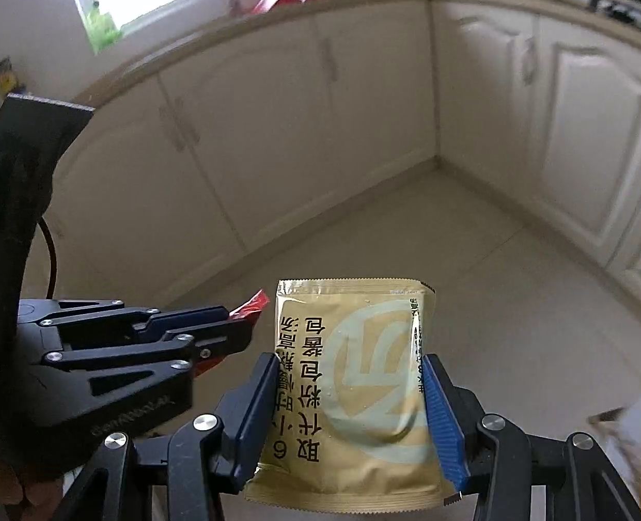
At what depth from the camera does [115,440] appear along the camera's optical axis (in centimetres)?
6.3

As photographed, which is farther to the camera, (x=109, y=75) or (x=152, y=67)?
(x=109, y=75)

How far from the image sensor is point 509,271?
87.0cm

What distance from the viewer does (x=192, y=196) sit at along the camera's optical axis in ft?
2.902

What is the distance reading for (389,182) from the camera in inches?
47.91

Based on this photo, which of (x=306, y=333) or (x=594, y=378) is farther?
(x=594, y=378)

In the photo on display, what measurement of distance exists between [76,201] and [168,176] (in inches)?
11.21

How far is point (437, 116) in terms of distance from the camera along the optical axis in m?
1.081

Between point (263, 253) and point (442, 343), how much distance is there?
0.679m

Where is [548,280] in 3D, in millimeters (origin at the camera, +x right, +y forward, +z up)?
(699, 804, -52)

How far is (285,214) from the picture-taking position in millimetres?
1097

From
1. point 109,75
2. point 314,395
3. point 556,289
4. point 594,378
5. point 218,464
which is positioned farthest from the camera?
point 109,75

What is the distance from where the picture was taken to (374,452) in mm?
99

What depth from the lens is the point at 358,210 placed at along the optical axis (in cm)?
121.4

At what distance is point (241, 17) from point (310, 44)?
212 mm

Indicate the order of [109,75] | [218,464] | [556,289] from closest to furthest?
[218,464] < [556,289] < [109,75]

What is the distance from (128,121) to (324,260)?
75.8 centimetres

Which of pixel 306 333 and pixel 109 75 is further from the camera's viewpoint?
pixel 109 75

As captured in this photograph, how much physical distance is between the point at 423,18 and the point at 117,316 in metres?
1.152

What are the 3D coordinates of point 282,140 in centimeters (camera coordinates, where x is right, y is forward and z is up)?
(-11.9, 91.8, 36.2)

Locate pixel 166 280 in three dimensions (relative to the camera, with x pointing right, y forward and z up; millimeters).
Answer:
(-527, 1003, -61)

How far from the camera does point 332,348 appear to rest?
12.9cm

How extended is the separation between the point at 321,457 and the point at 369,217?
1.123 metres
